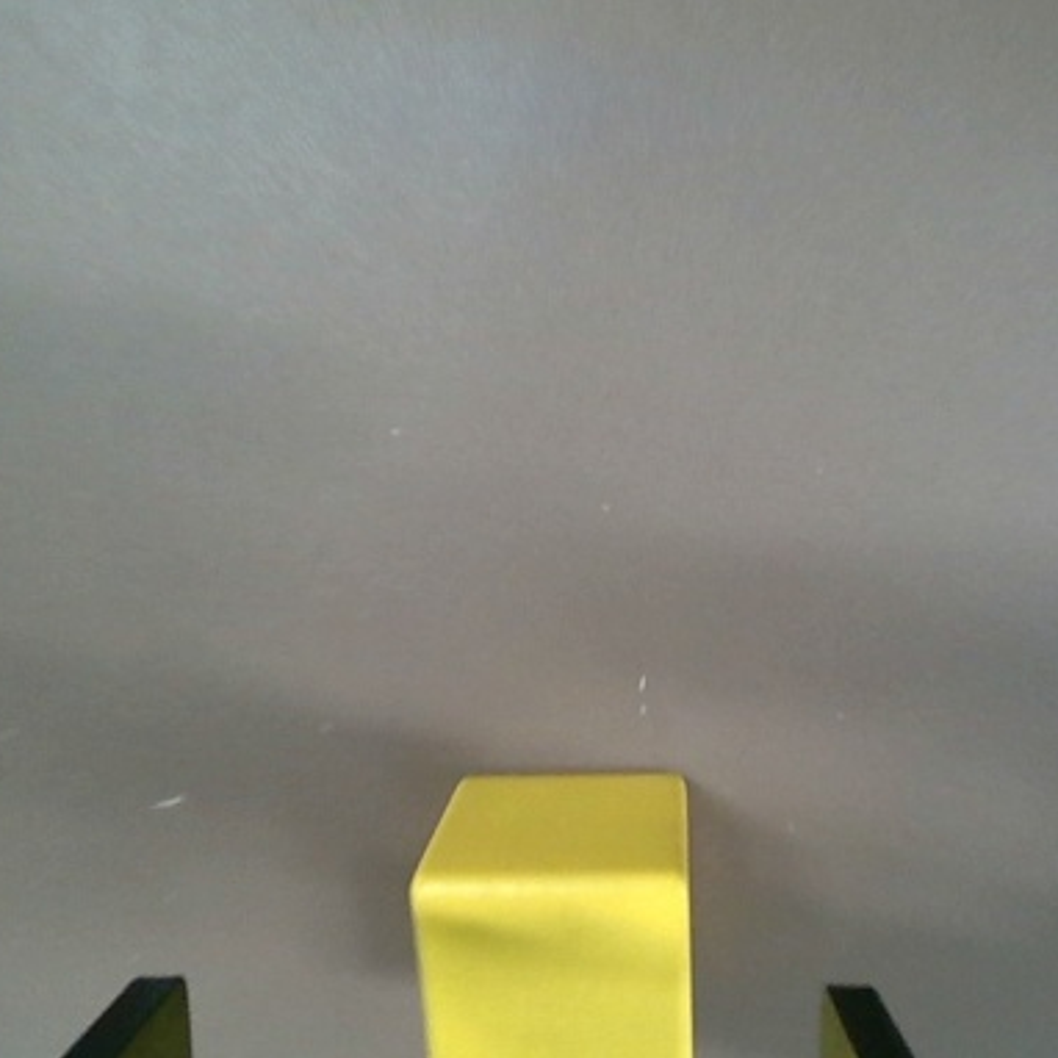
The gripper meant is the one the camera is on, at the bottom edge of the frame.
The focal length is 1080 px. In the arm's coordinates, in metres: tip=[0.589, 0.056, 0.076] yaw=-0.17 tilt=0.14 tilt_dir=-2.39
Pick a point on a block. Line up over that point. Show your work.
Block: pixel (552, 882)
Where the gripper would land: (536, 921)
Gap right in the image ≈ 0.003 m
Gap up in the image ≈ 0.008 m
Image right, in the arm's axes = (cos(yaw), sin(yaw)) = (cos(-0.17), sin(-0.17)) = (0.986, -0.169)
Image up, in the arm's axes = (-sin(yaw), cos(yaw)) = (0.169, 0.986)
Move = gap right × image right + gap up × image up = 0.003 × (0.986, -0.169) + 0.008 × (0.169, 0.986) = (0.004, 0.007) m
Target = tip + move = (0.589, 0.056) + (0.004, 0.007) = (0.593, 0.063) m
Distance to move = √(0.004² + 0.007²) = 0.008 m
Lined up to begin with (within 0.02 m)? 0.008 < 0.02, so yes
